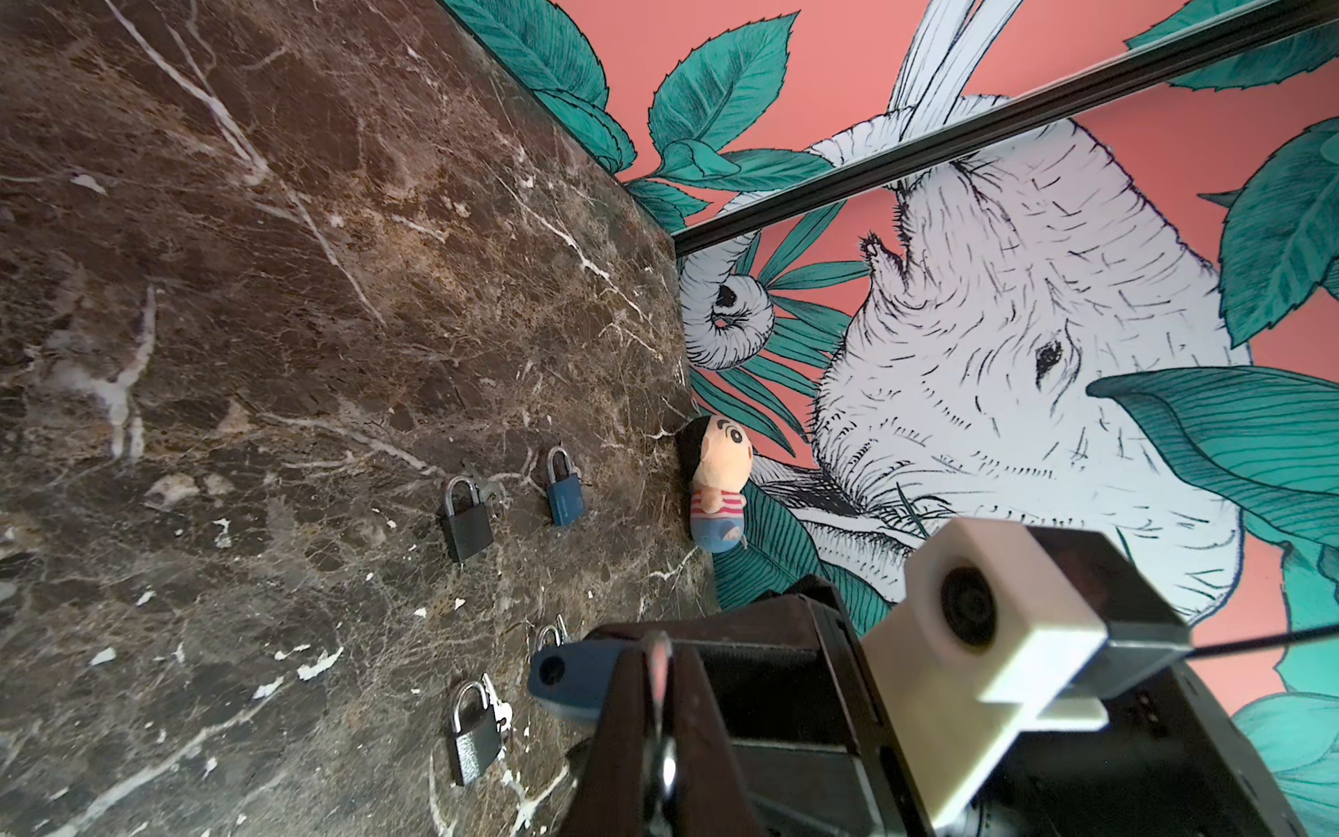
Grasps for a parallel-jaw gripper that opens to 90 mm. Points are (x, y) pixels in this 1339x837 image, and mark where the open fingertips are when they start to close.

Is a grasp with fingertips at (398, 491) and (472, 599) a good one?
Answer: No

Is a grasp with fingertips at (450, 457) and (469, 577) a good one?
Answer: Yes

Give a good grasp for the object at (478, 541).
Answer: [[426, 529], [490, 503]]

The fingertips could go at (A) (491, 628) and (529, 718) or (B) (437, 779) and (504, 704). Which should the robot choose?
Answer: B

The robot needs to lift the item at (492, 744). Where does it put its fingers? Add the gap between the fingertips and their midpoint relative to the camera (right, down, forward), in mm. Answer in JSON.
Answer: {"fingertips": [[450, 679], [498, 770]], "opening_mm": 75, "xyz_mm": [-117, 196, 305]}

